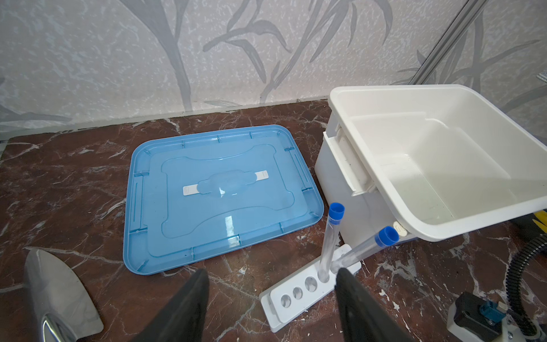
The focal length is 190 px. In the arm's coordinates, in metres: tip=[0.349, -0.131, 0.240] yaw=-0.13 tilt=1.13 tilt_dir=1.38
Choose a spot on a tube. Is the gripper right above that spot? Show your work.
Tube: at (337, 209)
Going straight down, the gripper lands at: (247, 314)
Offset right in the image ≈ 0.083 m
Offset up in the image ≈ 0.079 m
Image right, in the arm's axes = (cos(yaw), sin(yaw)) = (cos(-0.13), sin(-0.13)) = (0.992, -0.130)
Image up, in the arm's axes = (-sin(yaw), cos(yaw)) = (0.130, 0.992)
Move = offset right × image right + offset up × image up = 0.083 × (0.992, -0.130) + 0.079 × (0.130, 0.992) = (0.093, 0.068) m
Goal = tip + move = (0.349, -0.131) + (0.093, 0.068) = (0.442, -0.063) m
Distance to move = √(0.093² + 0.068²) = 0.115 m
Lined up (within 0.02 m)? 0.115 ≥ 0.02, so no
